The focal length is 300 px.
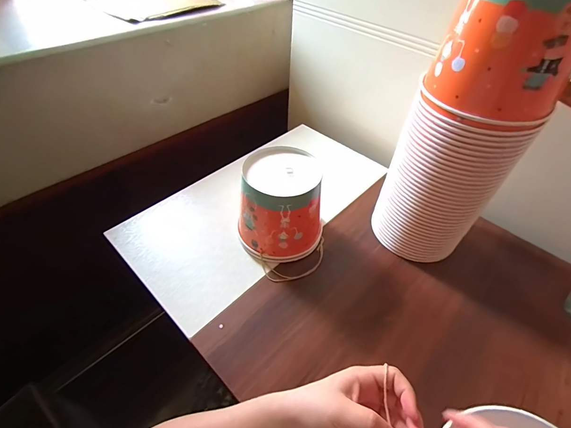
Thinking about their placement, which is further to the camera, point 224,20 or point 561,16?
point 224,20

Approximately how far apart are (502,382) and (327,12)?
0.920 m

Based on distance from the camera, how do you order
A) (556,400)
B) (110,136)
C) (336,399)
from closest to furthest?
(336,399)
(556,400)
(110,136)

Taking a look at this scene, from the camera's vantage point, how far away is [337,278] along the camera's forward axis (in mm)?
532

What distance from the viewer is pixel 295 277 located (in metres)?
0.527

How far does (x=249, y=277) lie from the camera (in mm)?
523

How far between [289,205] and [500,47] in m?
0.309

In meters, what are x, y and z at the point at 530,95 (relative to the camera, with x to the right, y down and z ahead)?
(0.274, -0.132, 0.338)

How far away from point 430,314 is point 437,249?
4.51 inches

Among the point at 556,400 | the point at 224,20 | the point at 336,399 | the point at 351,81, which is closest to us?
the point at 336,399

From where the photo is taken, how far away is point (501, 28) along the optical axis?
30.6 centimetres

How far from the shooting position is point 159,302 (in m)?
0.489

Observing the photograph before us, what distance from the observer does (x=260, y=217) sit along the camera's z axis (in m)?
0.496

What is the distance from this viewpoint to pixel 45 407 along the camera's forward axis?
2.819ft

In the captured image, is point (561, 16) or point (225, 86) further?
point (225, 86)

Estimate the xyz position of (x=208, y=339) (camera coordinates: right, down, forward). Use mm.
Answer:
(-114, 187, 448)

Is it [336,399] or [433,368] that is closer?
[336,399]

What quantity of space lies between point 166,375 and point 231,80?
1.144 metres

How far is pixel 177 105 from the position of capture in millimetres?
895

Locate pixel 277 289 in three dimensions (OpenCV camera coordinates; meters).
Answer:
(-0.014, 0.128, 0.510)

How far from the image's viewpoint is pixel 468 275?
536mm

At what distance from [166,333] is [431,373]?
1.082m

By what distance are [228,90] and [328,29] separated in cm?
36.9
